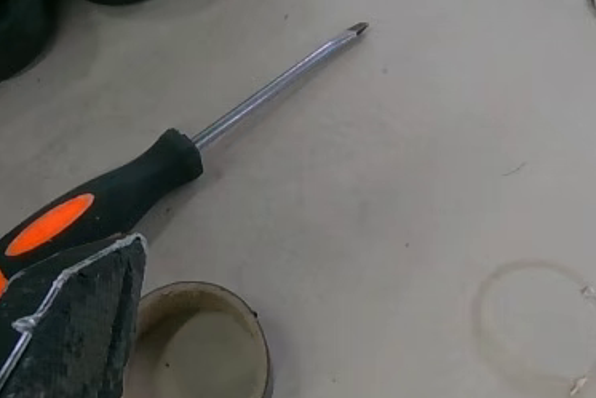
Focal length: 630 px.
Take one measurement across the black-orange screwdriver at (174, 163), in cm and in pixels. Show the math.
True size ~ 1.9 cm
Edge pixels: (159, 139), (186, 182)
Apparent size = sqrt((186 - 159)**2 + (182 - 139)**2) = 51 px
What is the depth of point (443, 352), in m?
0.20
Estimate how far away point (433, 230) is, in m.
0.22
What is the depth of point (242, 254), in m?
0.21
